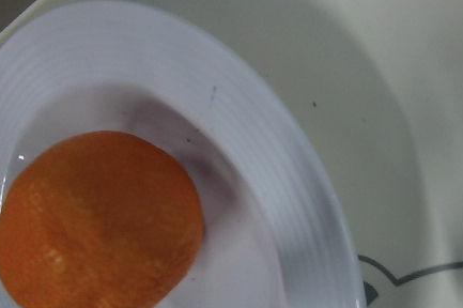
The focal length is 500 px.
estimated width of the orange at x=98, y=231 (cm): 7.5
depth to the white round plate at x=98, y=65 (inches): 7.6
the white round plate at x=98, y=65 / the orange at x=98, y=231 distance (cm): 6.6
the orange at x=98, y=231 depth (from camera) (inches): 6.6
